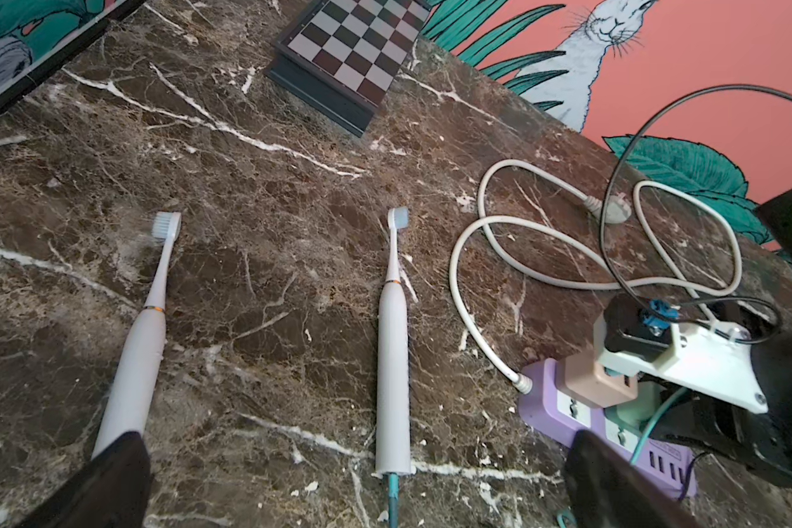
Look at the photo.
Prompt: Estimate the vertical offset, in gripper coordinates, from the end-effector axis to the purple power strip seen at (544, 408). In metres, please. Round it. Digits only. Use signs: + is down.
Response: 0.20

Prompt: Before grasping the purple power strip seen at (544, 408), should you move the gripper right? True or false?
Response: true

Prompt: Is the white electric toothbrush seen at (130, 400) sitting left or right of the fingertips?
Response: left

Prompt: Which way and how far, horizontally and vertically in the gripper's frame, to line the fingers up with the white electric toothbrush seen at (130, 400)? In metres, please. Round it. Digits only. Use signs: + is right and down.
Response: [-0.13, 0.12]

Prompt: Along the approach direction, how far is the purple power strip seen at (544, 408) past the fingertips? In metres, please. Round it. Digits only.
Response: 0.18

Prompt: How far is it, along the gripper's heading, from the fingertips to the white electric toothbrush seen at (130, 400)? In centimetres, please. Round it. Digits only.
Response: 12

